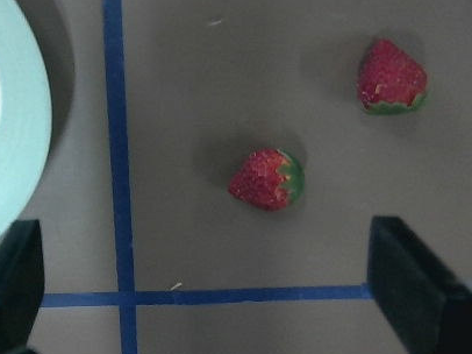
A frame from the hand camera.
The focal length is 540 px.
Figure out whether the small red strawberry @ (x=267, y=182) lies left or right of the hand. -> Pretty sure it's right.
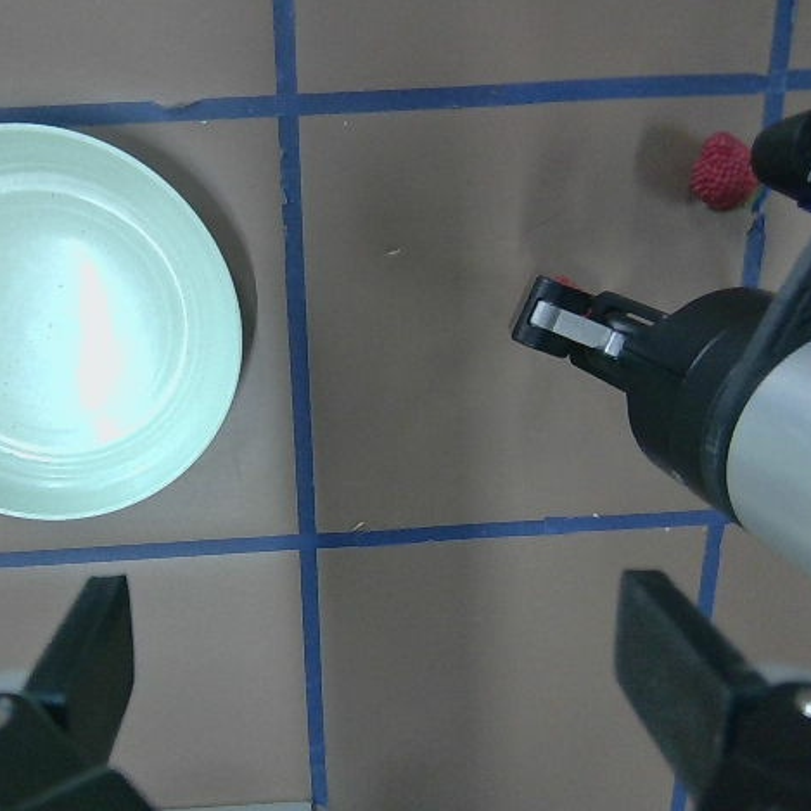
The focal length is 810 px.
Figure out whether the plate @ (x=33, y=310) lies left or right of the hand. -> Pretty sure it's left.
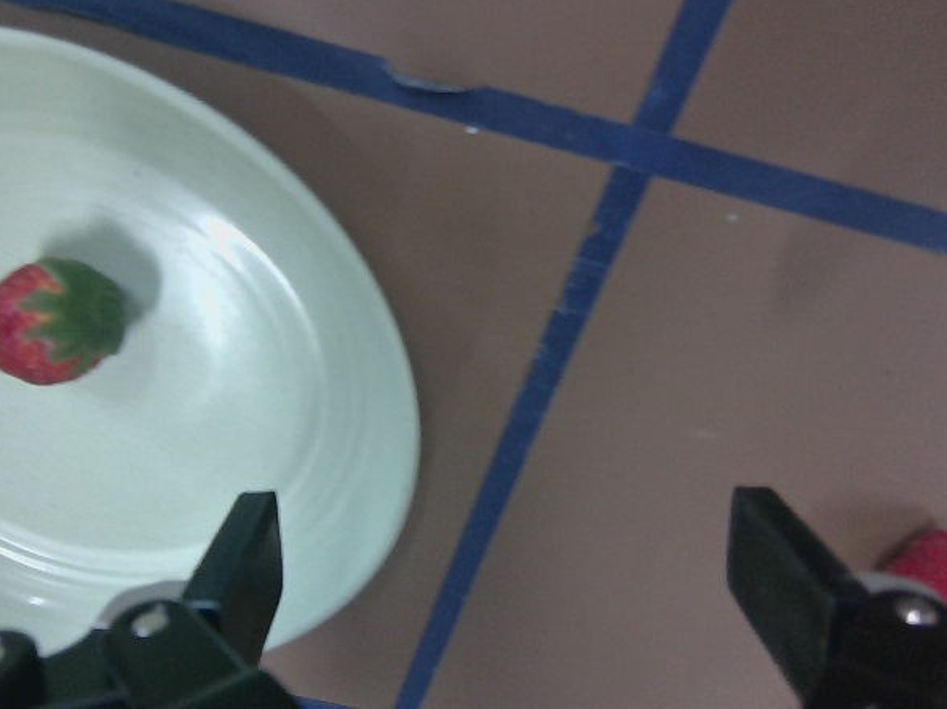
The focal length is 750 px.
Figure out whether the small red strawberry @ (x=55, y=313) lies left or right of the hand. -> Pretty sure it's left.
